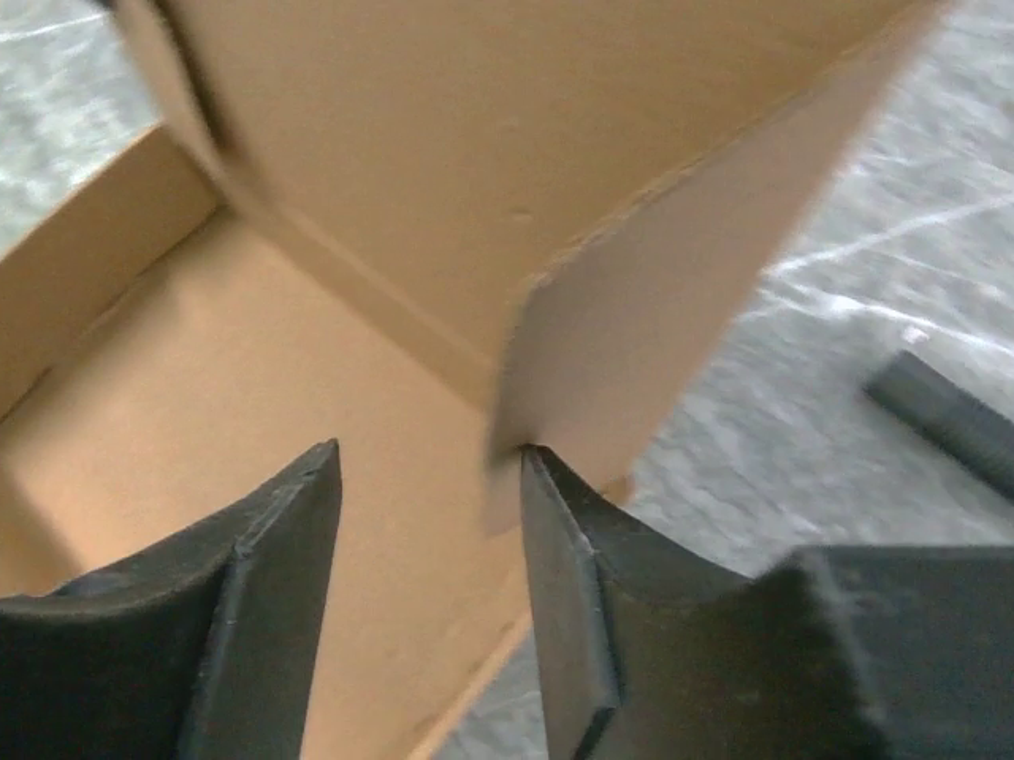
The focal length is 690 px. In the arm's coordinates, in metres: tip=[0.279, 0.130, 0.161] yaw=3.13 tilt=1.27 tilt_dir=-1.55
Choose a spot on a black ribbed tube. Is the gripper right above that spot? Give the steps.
Black ribbed tube: pixel (994, 452)
Going straight down, the gripper lands at: (482, 560)
Offset right in the image ≈ 0.203 m
Offset up in the image ≈ 0.036 m
Image right, in the arm's axes = (cos(yaw), sin(yaw)) = (cos(3.13), sin(3.13)) = (-1.000, 0.012)
Image up, in the arm's axes = (-sin(yaw), cos(yaw)) = (-0.012, -1.000)
Move = offset right * image right + offset up * image up = 0.203 * (-1.000, 0.012) + 0.036 * (-0.012, -1.000) = (-0.203, -0.034) m
Goal = tip + move = (0.279, 0.130) + (-0.203, -0.034) = (0.076, 0.096) m
Distance to move = sqrt((-0.203)^2 + (-0.034)^2) = 0.206 m
Lined up (within 0.02 m)? 0.206 >= 0.02, so no
